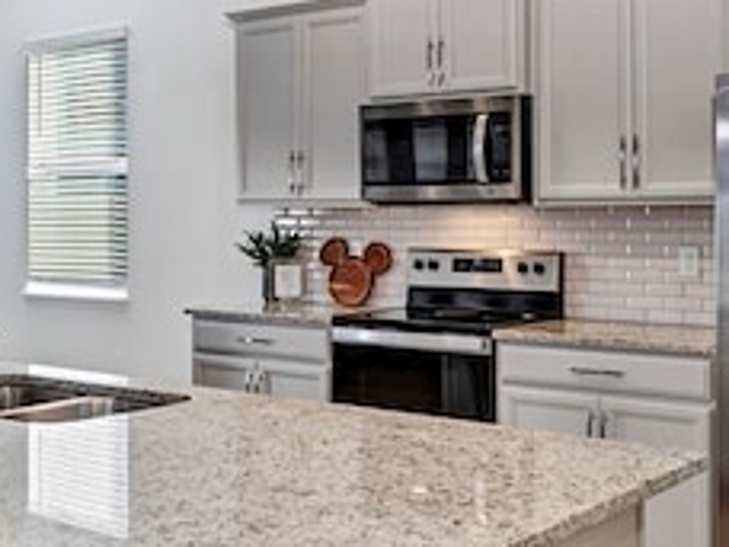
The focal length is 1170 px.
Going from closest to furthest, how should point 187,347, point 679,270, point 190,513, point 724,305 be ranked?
1. point 190,513
2. point 724,305
3. point 679,270
4. point 187,347

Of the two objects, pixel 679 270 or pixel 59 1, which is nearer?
pixel 679 270

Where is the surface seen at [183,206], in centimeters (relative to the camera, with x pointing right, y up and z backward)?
(-95, 35, -602)

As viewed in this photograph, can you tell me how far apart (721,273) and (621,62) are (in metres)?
0.91

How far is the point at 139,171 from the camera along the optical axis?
20.4ft

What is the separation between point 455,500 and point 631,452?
49 cm

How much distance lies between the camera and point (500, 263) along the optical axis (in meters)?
4.81

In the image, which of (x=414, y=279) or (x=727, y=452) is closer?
(x=727, y=452)

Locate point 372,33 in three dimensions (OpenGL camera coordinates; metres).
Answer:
(0.03, 0.99, -4.76)

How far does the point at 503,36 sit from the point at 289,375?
1.61 m

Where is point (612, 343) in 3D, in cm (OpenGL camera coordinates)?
(83, -23, -400)

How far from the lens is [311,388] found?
475 cm

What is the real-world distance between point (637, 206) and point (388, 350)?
3.56 ft

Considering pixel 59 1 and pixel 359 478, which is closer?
pixel 359 478

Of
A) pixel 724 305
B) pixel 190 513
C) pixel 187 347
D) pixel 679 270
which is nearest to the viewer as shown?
pixel 190 513

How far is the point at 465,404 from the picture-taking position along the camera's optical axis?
4300 millimetres

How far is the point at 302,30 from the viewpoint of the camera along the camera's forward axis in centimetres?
516

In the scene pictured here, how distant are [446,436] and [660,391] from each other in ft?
6.14

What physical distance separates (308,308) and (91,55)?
7.48ft

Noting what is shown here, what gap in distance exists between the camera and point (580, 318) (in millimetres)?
4658

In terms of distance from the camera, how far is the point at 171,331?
6.10 m

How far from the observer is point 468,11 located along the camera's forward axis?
177 inches

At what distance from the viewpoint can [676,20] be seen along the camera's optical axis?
13.4ft
